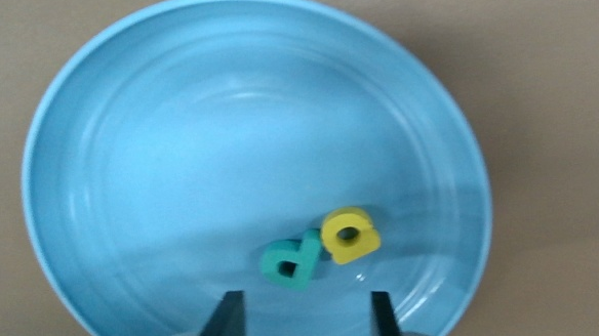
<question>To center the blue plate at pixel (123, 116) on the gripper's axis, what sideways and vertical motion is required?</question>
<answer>0.079 m left; 0.081 m up</answer>
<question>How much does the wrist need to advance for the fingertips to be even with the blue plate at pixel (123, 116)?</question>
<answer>approximately 0.013 m</answer>
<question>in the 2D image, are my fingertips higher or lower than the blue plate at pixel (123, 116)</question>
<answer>lower</answer>
